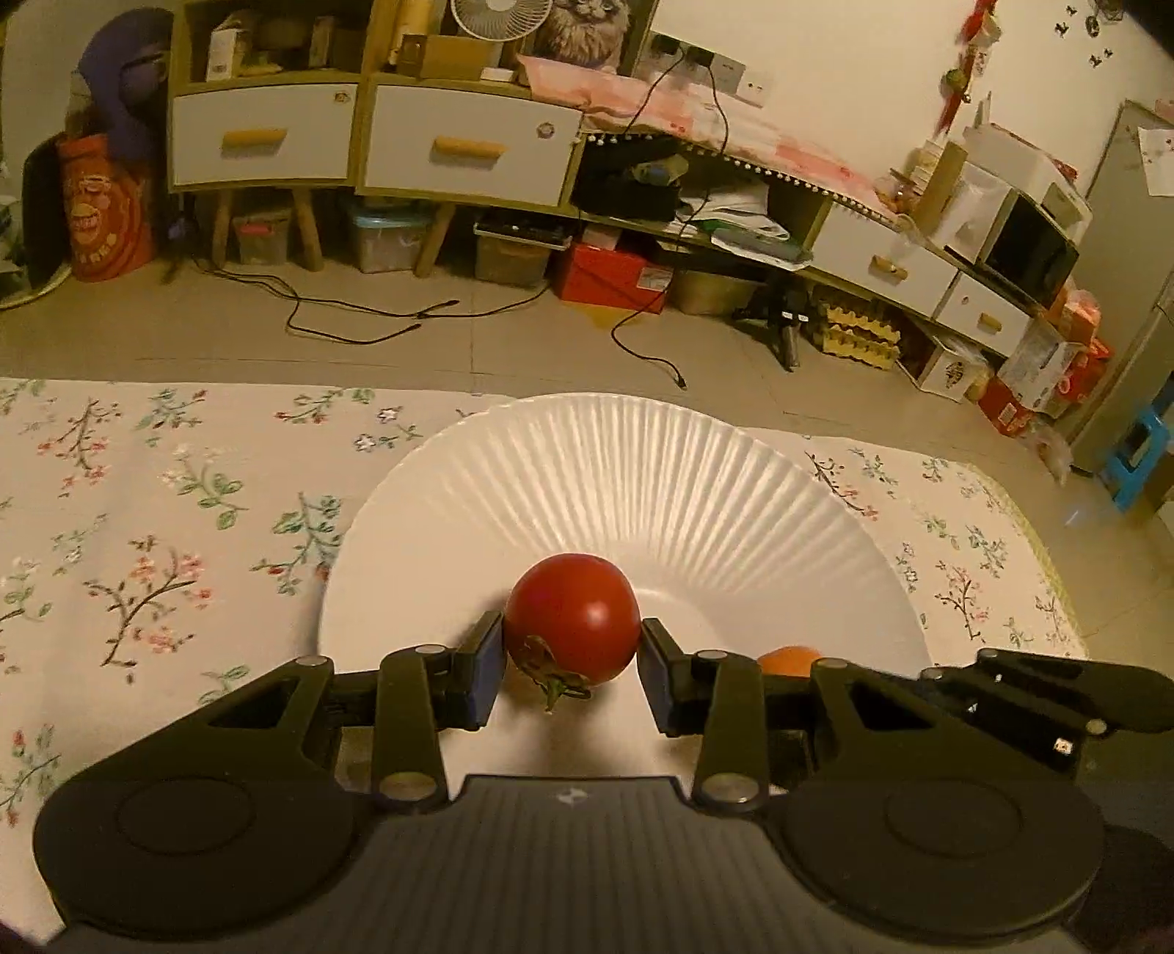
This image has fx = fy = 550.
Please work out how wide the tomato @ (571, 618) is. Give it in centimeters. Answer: 3.8 centimeters
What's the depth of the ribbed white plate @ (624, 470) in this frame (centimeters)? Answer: 22.3 centimeters
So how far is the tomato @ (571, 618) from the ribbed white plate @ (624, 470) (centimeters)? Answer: 9.9 centimeters
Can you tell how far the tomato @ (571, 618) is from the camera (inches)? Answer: 5.4 inches
